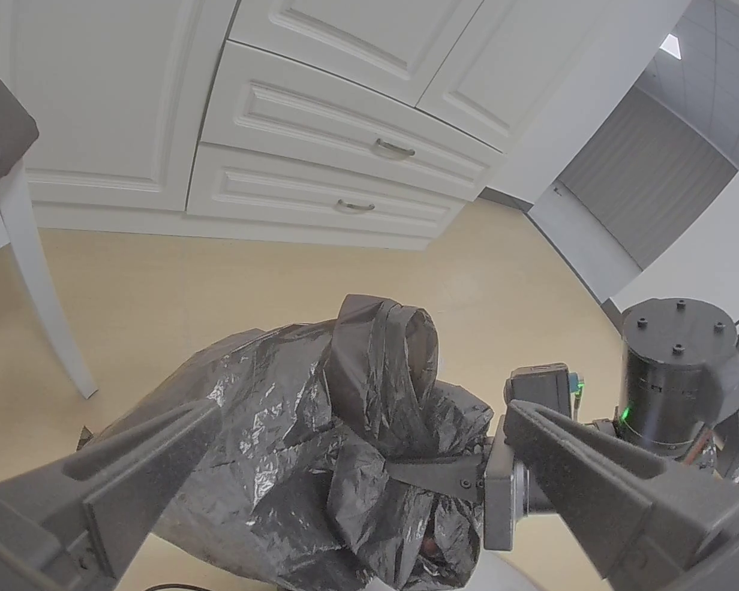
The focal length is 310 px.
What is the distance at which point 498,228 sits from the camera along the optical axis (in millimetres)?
1730

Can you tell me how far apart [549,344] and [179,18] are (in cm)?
147.8

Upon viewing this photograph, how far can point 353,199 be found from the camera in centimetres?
74.9

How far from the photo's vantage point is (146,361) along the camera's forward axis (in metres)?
0.459

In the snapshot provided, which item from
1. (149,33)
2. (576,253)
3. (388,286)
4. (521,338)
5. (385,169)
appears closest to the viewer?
(149,33)

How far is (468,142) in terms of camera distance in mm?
716

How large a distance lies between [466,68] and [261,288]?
666 millimetres

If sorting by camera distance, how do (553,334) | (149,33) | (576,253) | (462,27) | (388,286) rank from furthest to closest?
(576,253), (553,334), (388,286), (462,27), (149,33)

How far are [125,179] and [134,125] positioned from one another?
0.118 metres

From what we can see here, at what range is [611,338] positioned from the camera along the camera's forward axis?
1644 mm

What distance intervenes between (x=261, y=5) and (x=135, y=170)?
0.365 m

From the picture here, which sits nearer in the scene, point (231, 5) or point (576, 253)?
point (231, 5)

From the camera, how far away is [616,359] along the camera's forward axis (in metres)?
1.499

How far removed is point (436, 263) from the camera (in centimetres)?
112.8

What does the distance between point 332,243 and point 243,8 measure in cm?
63.0

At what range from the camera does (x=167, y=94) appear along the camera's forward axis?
372mm

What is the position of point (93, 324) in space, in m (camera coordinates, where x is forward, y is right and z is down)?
(0.435, -0.483, 0.067)

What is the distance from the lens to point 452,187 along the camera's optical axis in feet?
2.768

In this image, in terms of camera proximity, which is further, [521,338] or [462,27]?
[521,338]

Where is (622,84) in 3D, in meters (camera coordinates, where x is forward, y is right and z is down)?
(1.520, 1.850, -1.436)

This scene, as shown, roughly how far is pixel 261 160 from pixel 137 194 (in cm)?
26.1

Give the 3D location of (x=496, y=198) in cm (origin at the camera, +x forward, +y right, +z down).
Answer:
(201.3, 89.3, -66.3)

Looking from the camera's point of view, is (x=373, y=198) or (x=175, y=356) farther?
(x=373, y=198)
